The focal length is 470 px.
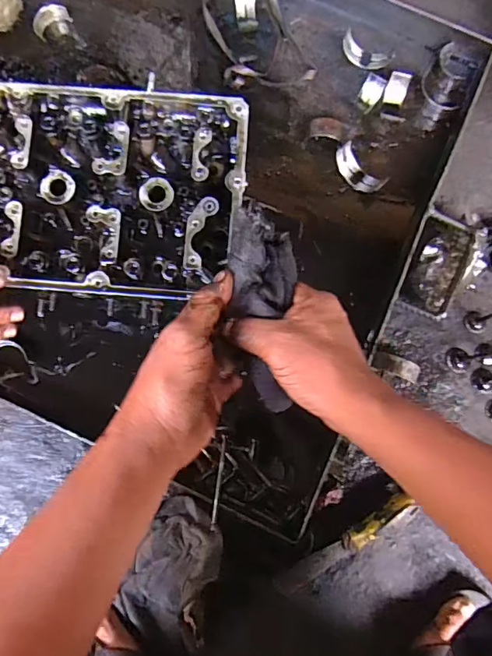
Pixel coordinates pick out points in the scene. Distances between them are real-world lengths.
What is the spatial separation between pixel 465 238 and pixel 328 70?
30.0 cm

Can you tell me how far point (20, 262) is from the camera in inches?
19.85

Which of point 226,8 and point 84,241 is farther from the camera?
point 226,8

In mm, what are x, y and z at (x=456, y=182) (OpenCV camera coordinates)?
(286, -197, 642)

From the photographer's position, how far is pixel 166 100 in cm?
52.2

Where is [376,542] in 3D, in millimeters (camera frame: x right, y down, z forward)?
(158, 260, 572)

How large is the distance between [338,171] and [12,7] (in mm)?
490

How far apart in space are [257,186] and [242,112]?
0.418 ft

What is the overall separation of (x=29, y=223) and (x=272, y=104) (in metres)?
0.361

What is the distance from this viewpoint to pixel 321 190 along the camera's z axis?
24.89 inches

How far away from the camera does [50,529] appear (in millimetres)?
246

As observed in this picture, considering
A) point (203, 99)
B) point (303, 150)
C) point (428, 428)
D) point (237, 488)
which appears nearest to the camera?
point (428, 428)

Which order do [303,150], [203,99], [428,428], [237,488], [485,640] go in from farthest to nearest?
[303,150] > [237,488] > [203,99] > [485,640] > [428,428]

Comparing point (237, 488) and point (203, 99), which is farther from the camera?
point (237, 488)

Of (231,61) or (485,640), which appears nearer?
(485,640)

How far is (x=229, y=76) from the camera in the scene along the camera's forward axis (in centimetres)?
65.1

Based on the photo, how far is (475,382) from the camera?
1.968 ft

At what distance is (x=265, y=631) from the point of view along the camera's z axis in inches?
22.84

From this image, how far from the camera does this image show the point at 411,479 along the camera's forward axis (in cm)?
27.1

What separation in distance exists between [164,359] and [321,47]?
1.907ft

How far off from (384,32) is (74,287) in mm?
558

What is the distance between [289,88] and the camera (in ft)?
2.149

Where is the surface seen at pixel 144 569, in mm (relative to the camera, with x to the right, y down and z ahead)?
(-118, 281, 551)
